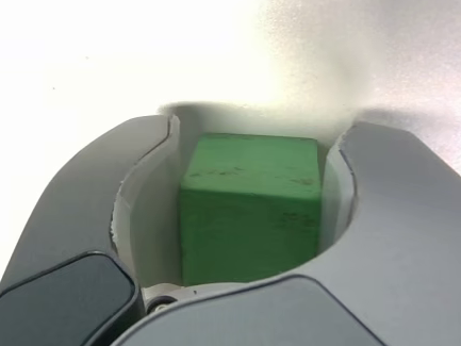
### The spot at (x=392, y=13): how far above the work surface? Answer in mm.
It's 0 millimeters up.

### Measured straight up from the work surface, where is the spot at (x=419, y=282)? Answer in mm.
It's 87 millimeters up.

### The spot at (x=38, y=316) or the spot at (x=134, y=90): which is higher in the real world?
The spot at (x=38, y=316) is higher.

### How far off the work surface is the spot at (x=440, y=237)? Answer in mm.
It's 78 millimeters up.

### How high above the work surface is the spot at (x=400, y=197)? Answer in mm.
Its height is 68 millimeters.

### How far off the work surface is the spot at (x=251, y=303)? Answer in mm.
It's 95 millimeters up.

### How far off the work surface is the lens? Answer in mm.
The camera is at 139 millimeters.

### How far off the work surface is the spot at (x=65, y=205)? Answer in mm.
Its height is 76 millimeters.

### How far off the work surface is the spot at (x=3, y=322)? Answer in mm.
It's 102 millimeters up.

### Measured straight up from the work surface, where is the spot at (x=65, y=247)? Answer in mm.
Its height is 86 millimeters.

